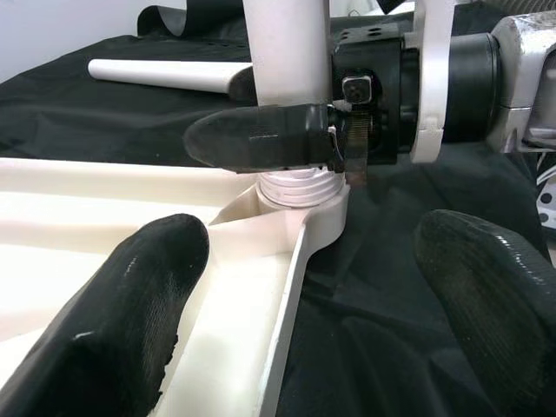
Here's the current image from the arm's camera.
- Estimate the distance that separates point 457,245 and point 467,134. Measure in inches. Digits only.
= 3.6
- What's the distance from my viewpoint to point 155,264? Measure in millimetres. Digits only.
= 70
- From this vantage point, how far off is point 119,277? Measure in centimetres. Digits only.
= 6.4
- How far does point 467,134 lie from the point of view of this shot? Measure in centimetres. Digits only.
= 15.2
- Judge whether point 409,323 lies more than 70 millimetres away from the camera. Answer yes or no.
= yes
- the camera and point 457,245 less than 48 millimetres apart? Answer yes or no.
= no
